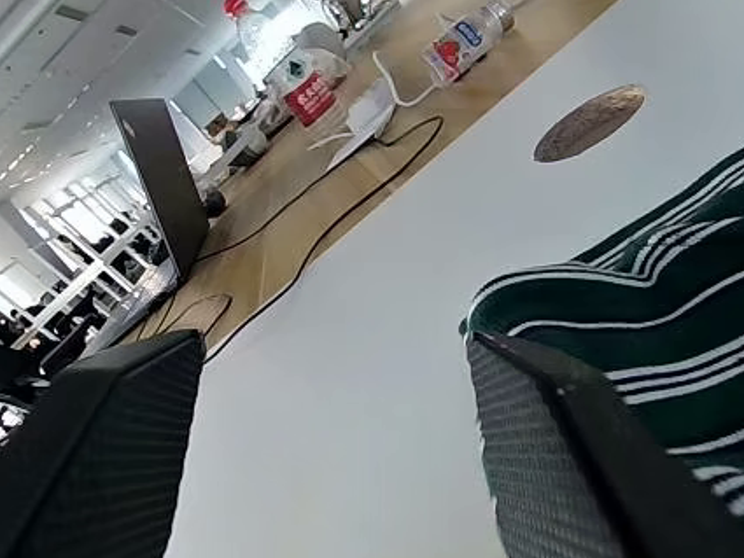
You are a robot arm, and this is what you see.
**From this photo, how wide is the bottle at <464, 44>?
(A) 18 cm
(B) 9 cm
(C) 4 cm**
C

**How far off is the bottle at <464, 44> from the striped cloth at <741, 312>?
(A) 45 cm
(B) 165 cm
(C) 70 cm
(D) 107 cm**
A

